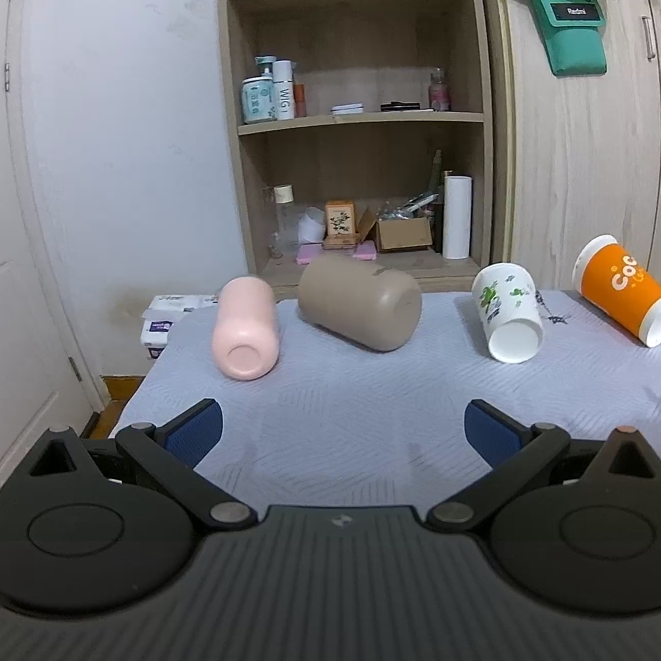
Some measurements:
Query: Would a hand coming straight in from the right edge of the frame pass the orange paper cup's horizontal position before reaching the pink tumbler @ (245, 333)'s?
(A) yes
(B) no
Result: A
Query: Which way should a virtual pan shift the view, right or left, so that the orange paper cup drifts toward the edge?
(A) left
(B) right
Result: A
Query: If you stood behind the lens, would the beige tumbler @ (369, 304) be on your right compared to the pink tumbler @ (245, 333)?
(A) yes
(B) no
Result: A
